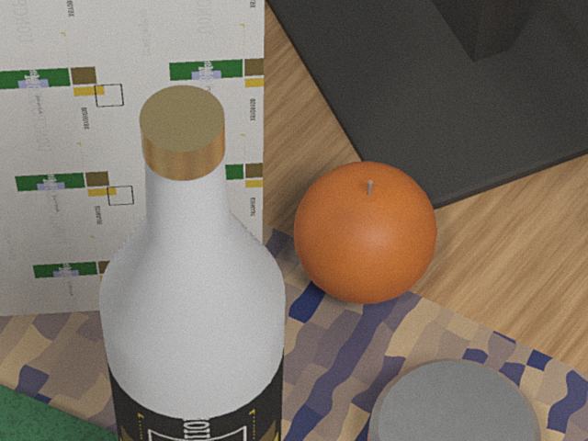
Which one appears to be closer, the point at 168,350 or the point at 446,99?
the point at 168,350

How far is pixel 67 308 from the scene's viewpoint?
0.870 meters

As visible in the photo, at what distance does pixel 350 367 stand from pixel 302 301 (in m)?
0.048

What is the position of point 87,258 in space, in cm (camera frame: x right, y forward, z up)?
(-10.6, 83.3, -2.0)

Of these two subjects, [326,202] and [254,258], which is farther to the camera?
[326,202]

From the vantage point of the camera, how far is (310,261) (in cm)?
84.6

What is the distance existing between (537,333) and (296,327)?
0.130 meters

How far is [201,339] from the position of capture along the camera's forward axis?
0.631 meters

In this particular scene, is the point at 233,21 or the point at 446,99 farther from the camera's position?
the point at 446,99

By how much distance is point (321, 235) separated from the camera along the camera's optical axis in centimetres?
83.6

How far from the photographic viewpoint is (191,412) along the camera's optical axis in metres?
0.665

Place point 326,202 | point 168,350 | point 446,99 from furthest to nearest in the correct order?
point 446,99
point 326,202
point 168,350

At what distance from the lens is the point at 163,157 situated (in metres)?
0.564

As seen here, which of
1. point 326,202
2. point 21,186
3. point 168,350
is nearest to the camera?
point 168,350

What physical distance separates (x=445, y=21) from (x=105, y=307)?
0.406 m

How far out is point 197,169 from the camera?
0.569 m

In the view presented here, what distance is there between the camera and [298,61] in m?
0.980

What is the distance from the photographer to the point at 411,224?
835 mm

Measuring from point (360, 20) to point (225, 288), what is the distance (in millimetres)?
397

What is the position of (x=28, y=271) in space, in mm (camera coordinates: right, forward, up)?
(-137, 838, -26)

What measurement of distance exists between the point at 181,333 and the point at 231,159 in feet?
0.533

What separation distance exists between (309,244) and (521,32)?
23.0 cm

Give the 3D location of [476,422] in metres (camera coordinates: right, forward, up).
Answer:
(0.090, 0.801, -0.100)
